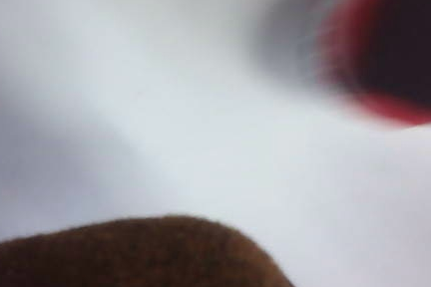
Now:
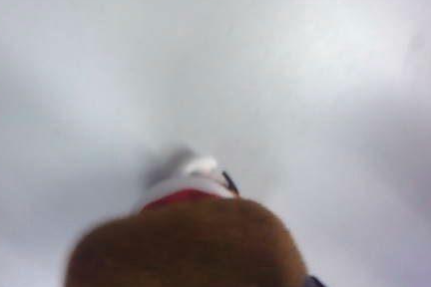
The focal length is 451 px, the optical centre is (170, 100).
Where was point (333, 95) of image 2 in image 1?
out of view
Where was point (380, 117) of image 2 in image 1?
out of view
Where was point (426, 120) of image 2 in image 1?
out of view
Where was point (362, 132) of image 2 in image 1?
out of view
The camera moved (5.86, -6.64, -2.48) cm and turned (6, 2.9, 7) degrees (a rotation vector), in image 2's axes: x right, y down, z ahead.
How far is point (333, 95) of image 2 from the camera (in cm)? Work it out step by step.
Same point in image 1: out of view, so can't triangulate
Depth by eye ≈ 20.5 cm
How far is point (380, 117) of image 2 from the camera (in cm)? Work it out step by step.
Same point in image 1: out of view, so can't triangulate
Depth by eye ≈ 20.6 cm
